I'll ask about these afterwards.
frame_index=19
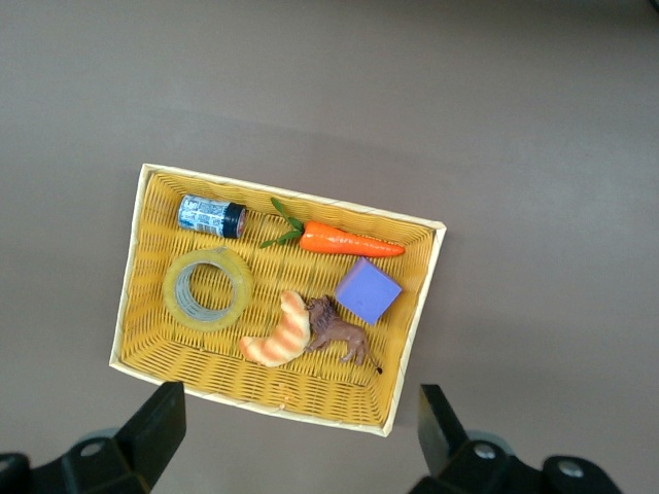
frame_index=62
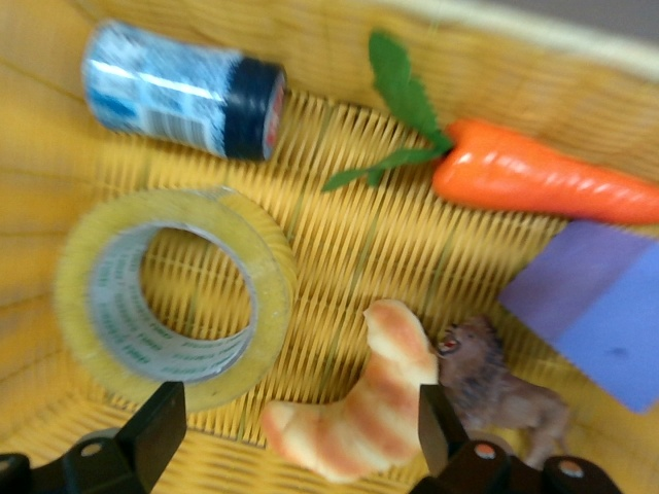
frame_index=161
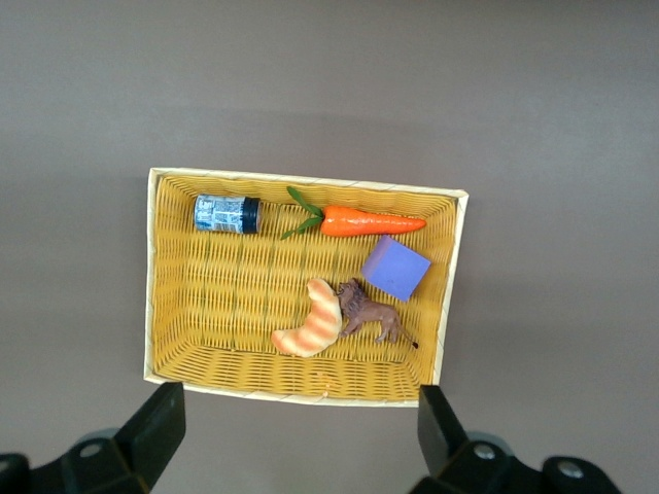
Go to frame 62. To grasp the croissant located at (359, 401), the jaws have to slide right.
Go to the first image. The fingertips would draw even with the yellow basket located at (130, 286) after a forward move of 36cm.
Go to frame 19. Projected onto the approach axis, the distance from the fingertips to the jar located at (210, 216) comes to 36cm.
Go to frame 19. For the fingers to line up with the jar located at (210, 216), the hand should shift 14cm to the left.
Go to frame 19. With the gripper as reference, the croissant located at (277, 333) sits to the left.
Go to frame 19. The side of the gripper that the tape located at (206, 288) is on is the left.
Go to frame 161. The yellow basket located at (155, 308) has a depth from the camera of 51cm.
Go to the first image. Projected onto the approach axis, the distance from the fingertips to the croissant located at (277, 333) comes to 38cm.
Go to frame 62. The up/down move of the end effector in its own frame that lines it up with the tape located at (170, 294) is 2cm up.
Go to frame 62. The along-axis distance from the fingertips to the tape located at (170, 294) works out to 8cm.
